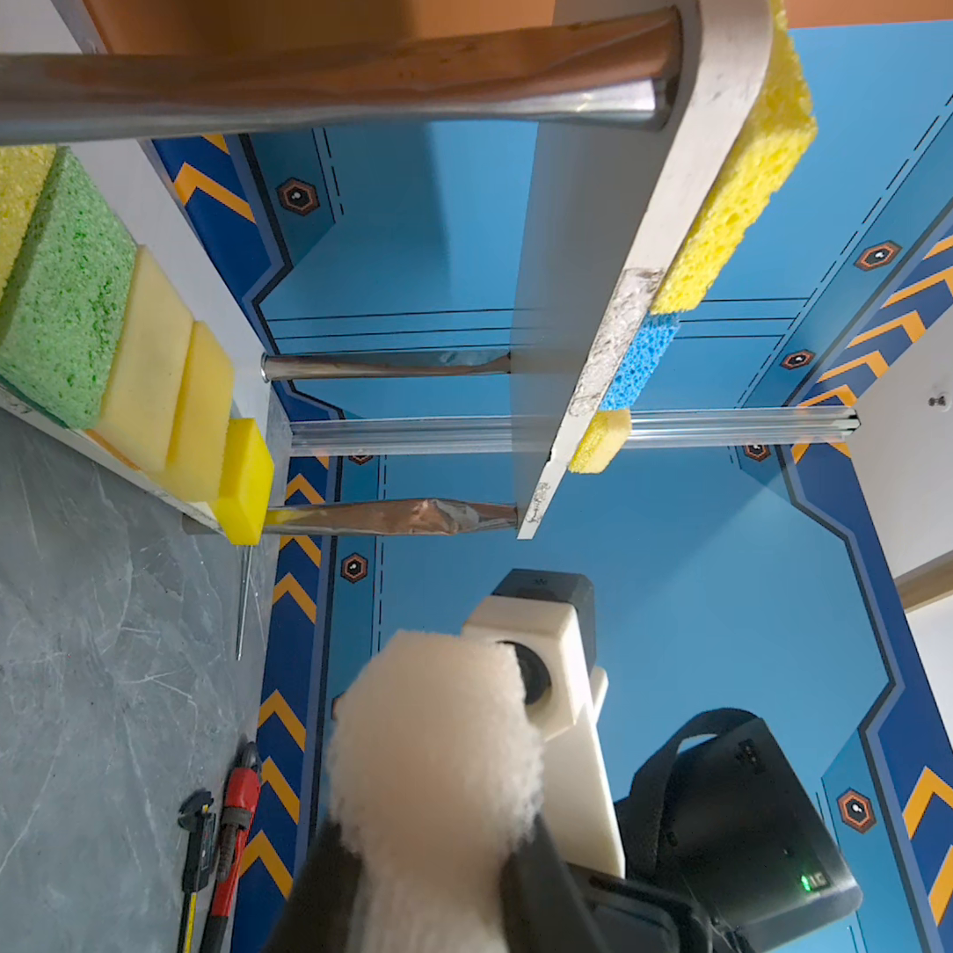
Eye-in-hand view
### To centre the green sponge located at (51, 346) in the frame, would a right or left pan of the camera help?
left

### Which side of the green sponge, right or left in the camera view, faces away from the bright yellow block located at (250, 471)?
left

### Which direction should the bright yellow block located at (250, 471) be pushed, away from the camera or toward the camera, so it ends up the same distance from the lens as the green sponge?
toward the camera

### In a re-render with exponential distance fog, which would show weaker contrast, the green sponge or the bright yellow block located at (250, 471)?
the bright yellow block

